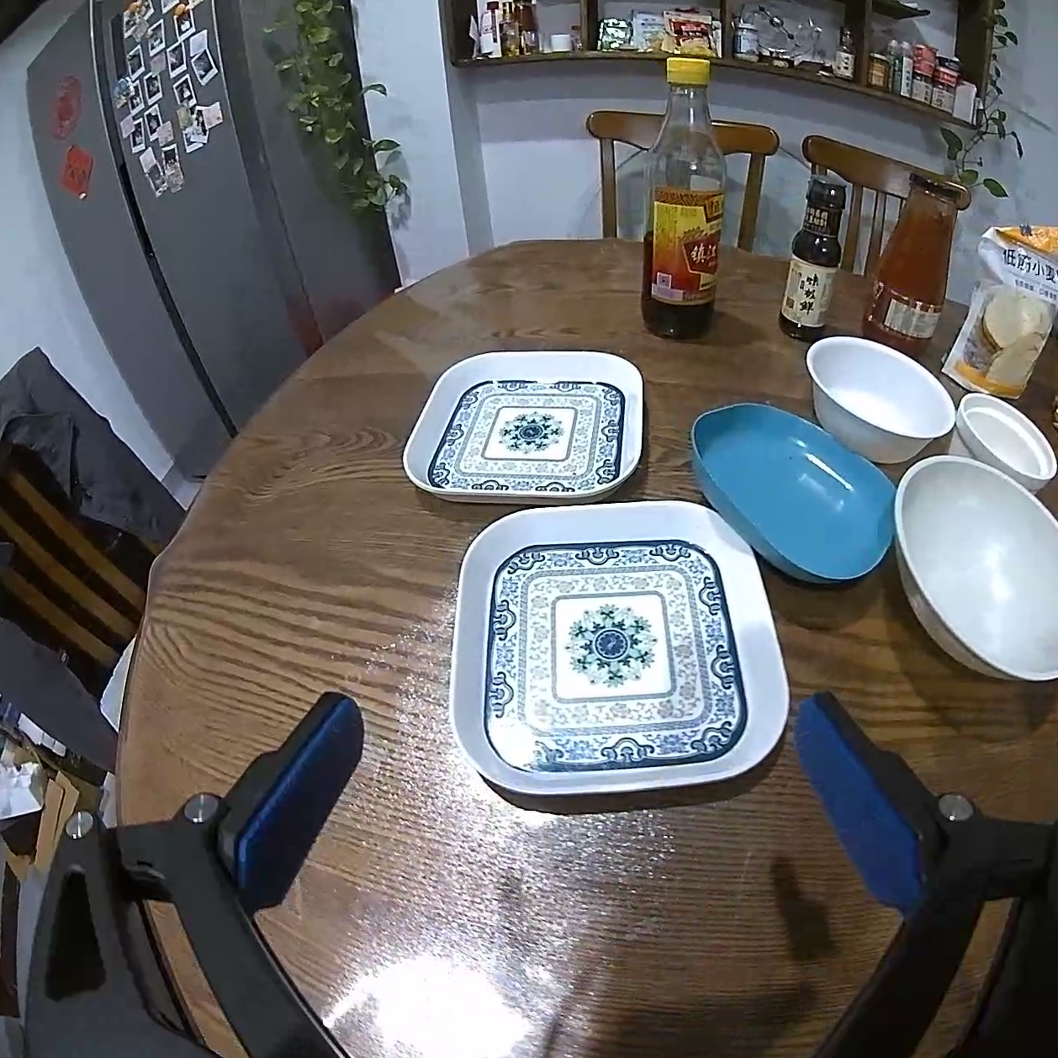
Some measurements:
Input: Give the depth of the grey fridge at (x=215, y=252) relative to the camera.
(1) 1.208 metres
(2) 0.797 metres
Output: 2
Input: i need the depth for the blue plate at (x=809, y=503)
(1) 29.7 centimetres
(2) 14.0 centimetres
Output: 1
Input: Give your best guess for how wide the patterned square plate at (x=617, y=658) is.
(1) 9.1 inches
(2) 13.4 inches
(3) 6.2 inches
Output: 3
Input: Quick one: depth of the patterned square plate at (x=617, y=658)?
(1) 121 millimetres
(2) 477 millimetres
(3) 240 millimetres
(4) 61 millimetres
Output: 3
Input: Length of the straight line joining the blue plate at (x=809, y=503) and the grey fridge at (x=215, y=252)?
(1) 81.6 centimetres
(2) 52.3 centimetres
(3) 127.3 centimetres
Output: 3
